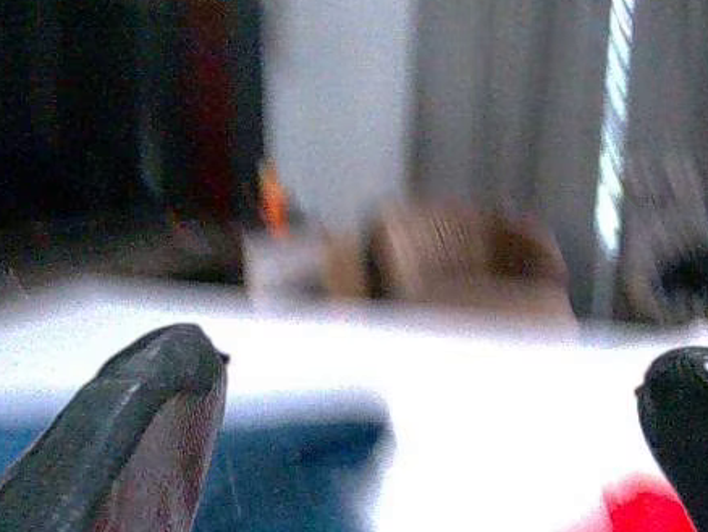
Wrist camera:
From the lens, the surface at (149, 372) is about 8 cm away.
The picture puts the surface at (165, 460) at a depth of 8 cm.
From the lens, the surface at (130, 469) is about 7 cm away.
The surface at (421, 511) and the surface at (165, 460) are 39 cm apart.
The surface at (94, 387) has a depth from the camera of 7 cm.
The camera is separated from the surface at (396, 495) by 46 cm.
